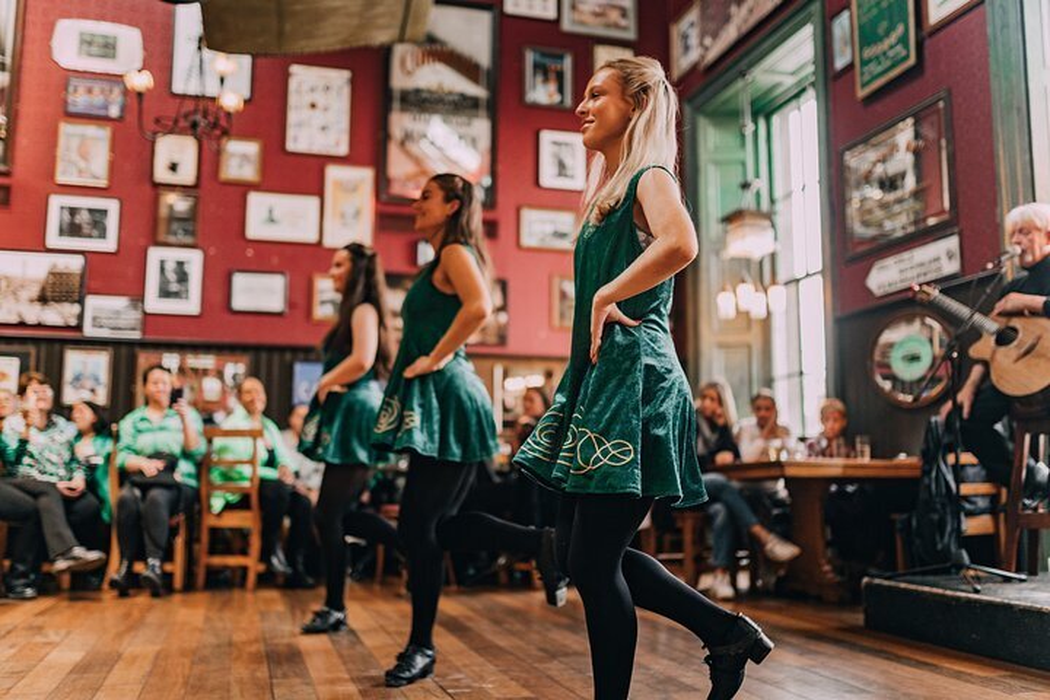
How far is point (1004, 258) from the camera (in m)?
3.693
